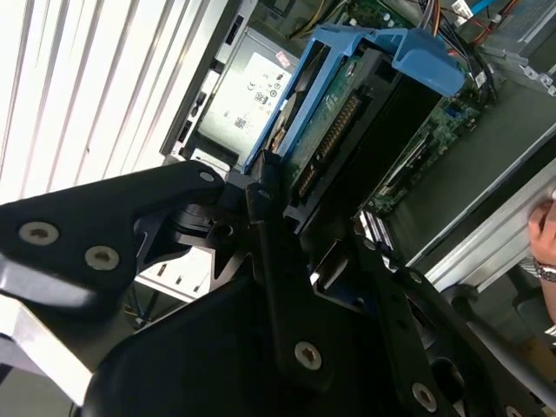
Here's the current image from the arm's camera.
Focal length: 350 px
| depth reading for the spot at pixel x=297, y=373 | 6.0 cm |
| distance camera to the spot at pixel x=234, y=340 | 6.8 cm |
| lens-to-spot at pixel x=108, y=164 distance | 57.2 cm |
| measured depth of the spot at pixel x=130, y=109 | 52.2 cm |
